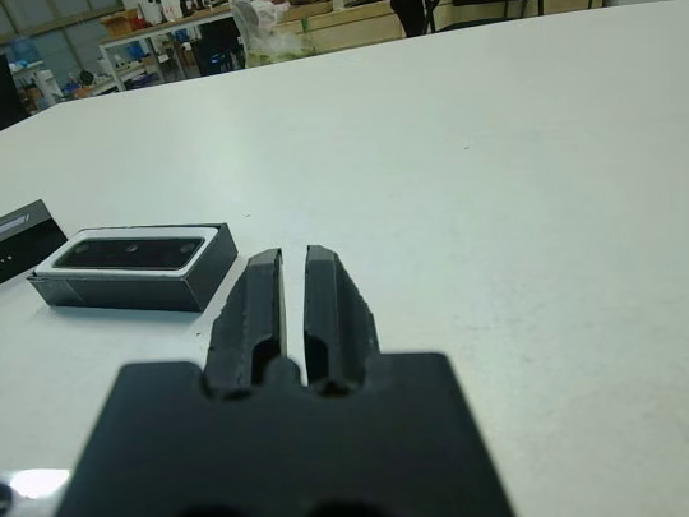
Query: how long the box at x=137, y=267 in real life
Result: 11.0 centimeters
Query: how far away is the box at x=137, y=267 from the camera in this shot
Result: 19.2 centimeters
